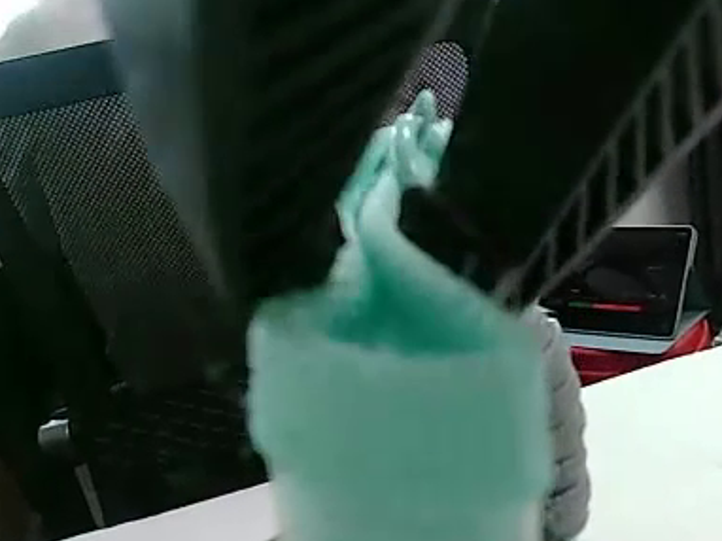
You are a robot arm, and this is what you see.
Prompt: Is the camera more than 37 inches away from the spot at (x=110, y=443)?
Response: no

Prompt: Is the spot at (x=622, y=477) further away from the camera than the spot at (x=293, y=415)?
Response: yes

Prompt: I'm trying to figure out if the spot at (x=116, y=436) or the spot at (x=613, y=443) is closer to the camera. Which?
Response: the spot at (x=613, y=443)

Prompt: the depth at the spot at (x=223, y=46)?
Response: 2.6 inches

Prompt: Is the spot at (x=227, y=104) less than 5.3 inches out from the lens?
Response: yes

